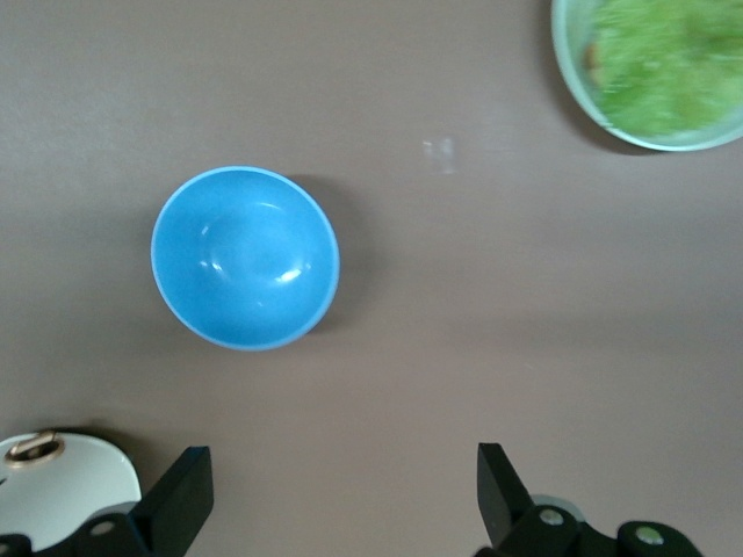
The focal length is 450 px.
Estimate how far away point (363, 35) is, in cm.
33.8
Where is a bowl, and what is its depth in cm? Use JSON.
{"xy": [246, 261], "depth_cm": 37.1}
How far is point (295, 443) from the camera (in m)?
0.417
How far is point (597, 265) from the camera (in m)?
0.381
